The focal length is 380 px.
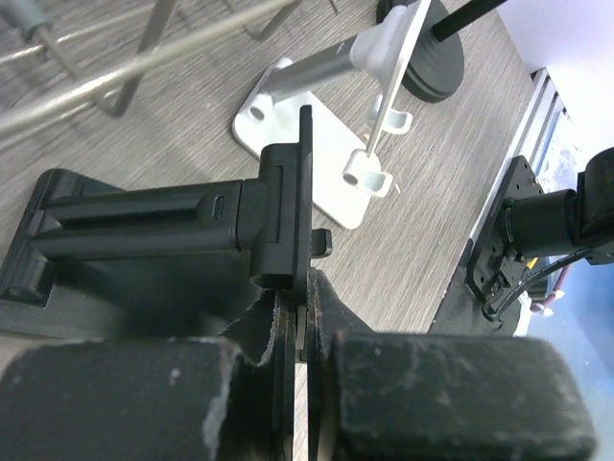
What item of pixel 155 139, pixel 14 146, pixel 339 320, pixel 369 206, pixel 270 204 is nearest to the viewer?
pixel 339 320

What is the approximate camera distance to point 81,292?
0.151m

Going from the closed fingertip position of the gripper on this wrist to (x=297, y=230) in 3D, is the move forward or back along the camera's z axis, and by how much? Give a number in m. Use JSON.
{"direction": "back", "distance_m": 0.041}

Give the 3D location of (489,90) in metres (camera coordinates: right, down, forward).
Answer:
(0.212, -0.165, 0.436)

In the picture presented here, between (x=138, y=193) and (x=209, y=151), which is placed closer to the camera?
(x=138, y=193)

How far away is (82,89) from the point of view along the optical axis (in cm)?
8.9

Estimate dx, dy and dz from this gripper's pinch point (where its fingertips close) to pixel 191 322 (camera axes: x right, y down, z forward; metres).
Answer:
(-0.051, 0.024, 0.027)

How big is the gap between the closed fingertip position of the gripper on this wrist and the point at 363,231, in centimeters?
13.5

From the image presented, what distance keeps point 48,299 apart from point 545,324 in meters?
0.467

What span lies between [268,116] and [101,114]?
0.310 feet

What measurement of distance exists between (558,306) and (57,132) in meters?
0.521

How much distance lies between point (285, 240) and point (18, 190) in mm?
129

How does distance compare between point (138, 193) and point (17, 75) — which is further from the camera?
point (17, 75)

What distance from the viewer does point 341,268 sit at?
25.8 centimetres

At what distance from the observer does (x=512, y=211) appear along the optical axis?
14.70 inches

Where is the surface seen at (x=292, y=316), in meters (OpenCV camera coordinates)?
(-0.004, 0.023, 0.103)

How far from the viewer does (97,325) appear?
15.3 centimetres

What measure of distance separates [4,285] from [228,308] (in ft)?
0.296

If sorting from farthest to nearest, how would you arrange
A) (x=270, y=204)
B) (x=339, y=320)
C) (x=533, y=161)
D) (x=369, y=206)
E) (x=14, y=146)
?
1. (x=533, y=161)
2. (x=369, y=206)
3. (x=14, y=146)
4. (x=270, y=204)
5. (x=339, y=320)

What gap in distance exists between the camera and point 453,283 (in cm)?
33.2

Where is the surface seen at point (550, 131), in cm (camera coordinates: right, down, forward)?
(34.1, -14.3, 52.5)

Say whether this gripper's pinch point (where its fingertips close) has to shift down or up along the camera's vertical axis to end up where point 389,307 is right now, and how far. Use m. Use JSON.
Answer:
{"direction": "down", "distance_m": 0.038}

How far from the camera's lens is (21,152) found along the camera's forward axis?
162 mm

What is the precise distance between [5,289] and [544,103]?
631 millimetres

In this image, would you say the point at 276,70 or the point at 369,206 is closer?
the point at 276,70

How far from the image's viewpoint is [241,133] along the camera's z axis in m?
0.221

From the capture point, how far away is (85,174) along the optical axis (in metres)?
0.175
